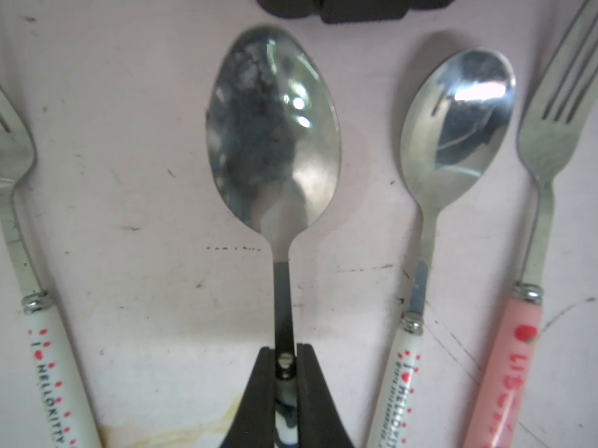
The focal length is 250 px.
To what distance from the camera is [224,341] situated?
109mm

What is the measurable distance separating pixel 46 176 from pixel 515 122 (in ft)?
0.609

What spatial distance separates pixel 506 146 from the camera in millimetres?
101

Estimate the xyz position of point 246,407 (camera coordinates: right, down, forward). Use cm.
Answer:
(-1.4, 4.6, 6.7)

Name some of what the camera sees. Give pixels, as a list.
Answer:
- cow-patterned spoon [273, 132]

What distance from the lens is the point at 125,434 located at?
0.114 meters

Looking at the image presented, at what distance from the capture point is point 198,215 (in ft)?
0.329

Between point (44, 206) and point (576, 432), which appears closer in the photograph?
point (44, 206)

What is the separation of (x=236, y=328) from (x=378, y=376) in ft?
0.215

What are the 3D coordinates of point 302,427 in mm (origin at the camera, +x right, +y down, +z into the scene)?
(1, 47, 63)

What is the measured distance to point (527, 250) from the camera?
0.105 meters

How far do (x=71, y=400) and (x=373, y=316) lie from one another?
0.431ft

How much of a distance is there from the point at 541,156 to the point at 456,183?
0.113ft

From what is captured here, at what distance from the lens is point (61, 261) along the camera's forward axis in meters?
0.101

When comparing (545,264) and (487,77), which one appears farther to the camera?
(545,264)

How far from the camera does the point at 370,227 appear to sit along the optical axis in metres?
0.104

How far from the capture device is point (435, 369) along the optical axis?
11.5 centimetres

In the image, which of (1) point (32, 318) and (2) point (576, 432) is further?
(2) point (576, 432)
